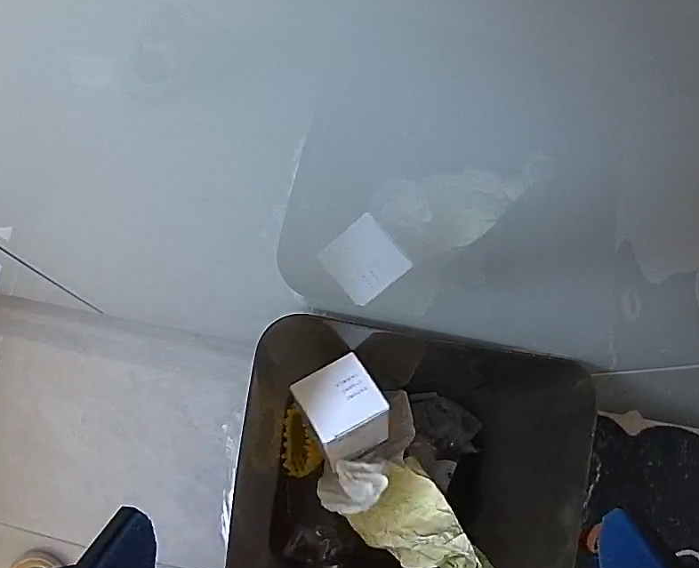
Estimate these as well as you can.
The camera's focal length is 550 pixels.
farther object (pixel 246,515 | pixel 437,495) - pixel 437,495
closest between pixel 192,234 and pixel 348,416 - pixel 192,234
pixel 39,356 depth (from camera) - 58.3 centimeters
sensor-to-pixel 106,457 distance - 57.6 centimeters
pixel 488,19 distance from lens - 6.7 centimeters
